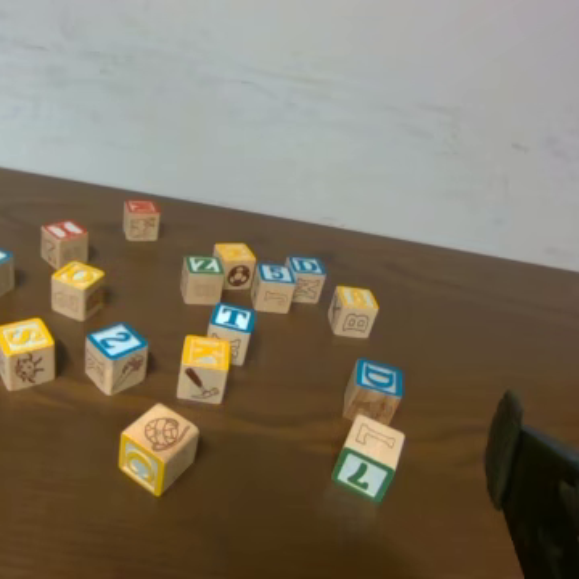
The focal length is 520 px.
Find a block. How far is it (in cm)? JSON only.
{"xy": [161, 435], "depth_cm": 27.4}
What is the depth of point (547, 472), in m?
0.080
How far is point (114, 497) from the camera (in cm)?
27.2
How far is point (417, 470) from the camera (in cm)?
32.4
